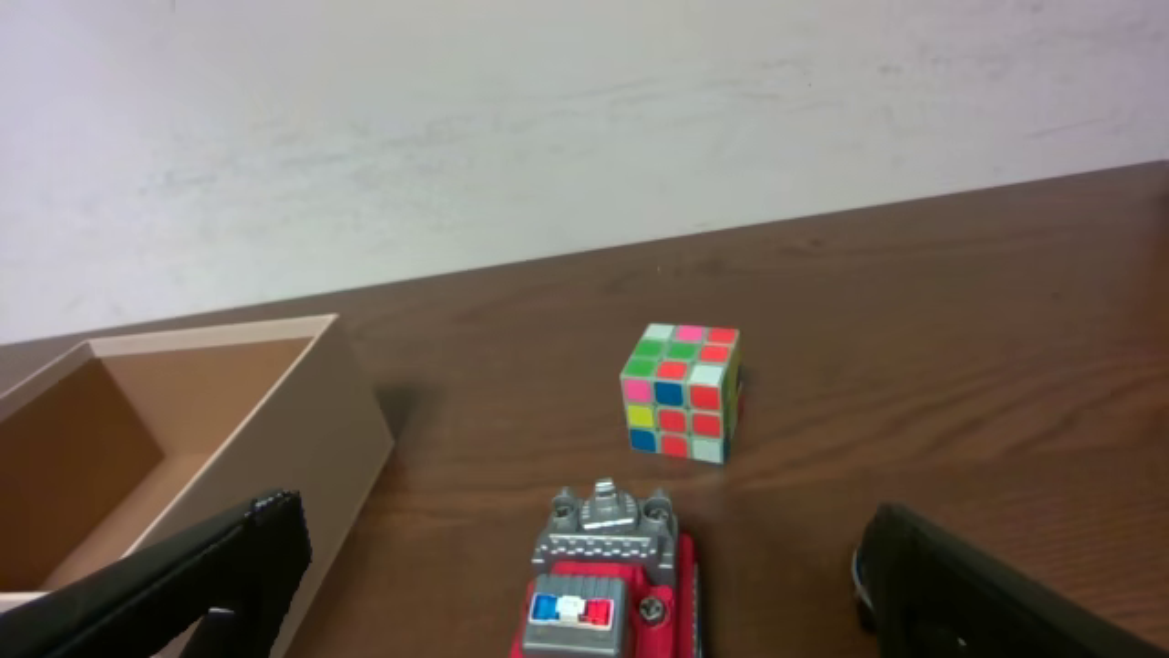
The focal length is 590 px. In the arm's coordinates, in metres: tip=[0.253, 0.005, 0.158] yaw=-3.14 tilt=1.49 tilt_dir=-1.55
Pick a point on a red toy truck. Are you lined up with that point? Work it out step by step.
Red toy truck: at (603, 585)
Going straight down, the gripper lands: below the image
Error right in the image ≈ -0.012 m
Error up in the image ≈ 0.057 m
Image right, in the arm's axes = (cos(yaw), sin(yaw)) = (cos(-3.14), sin(-3.14)) = (-1.000, -0.002)
Image up, in the arm's axes = (-sin(yaw), cos(yaw)) = (0.002, -1.000)
Move = error right * image right + error up * image up = -0.012 * (-1.000, -0.002) + 0.057 * (0.002, -1.000) = (0.012, -0.057) m
Goal = tip + move = (0.253, 0.005) + (0.012, -0.057) = (0.265, -0.052) m
Distance to move = sqrt(0.012^2 + (-0.057)^2) = 0.058 m
Lined up (within 0.02 m)? 0.058 >= 0.02, so no
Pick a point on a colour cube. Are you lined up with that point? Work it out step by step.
Colour cube: at (682, 393)
Going straight down, the gripper lands: below the image
Error right in the image ≈ 0.027 m
Error up in the image ≈ 0.190 m
Image right, in the arm's axes = (cos(yaw), sin(yaw)) = (cos(-3.14), sin(-3.14)) = (-1.000, -0.002)
Image up, in the arm's axes = (-sin(yaw), cos(yaw)) = (0.002, -1.000)
Move = error right * image right + error up * image up = 0.027 * (-1.000, -0.002) + 0.190 * (0.002, -1.000) = (-0.027, -0.190) m
Goal = tip + move = (0.253, 0.005) + (-0.027, -0.190) = (0.226, -0.185) m
Distance to move = sqrt((-0.027)^2 + (-0.190)^2) = 0.192 m
Lined up (within 0.02 m)? 0.192 >= 0.02, so no
